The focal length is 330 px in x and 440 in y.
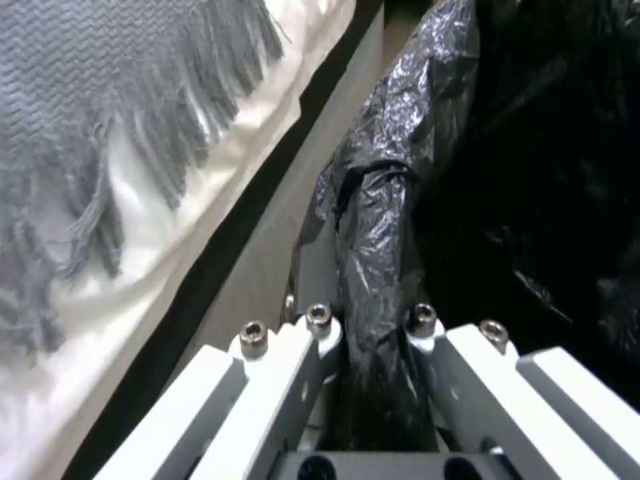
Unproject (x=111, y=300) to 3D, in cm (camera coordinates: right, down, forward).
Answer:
(-18.4, 4.1, 28.8)

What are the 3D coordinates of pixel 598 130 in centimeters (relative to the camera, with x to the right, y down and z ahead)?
(15.1, -4.4, 17.3)

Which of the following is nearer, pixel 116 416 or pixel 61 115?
pixel 61 115

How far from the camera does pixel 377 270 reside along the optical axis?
102 millimetres

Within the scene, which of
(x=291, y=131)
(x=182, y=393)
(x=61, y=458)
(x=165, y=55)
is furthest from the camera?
(x=291, y=131)

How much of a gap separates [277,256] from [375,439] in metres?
0.540

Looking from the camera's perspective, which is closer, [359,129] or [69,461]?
[359,129]

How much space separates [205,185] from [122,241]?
4.08 inches

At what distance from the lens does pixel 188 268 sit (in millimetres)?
379

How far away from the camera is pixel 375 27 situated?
97.7 centimetres

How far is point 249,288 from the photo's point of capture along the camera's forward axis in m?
0.567

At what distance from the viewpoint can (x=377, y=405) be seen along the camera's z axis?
0.091 m

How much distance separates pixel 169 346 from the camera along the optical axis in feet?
1.312

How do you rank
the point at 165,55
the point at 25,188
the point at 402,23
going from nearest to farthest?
1. the point at 25,188
2. the point at 165,55
3. the point at 402,23

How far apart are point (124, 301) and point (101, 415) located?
0.097m

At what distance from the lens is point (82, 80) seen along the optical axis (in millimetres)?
260

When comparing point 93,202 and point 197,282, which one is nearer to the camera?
point 93,202

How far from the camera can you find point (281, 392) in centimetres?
7.3

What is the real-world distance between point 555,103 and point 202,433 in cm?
20.7

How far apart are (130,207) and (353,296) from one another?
268 millimetres

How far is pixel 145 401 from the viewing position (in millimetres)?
371

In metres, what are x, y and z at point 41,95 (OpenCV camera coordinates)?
(-0.205, -0.080, 0.239)

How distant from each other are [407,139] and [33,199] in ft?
0.877
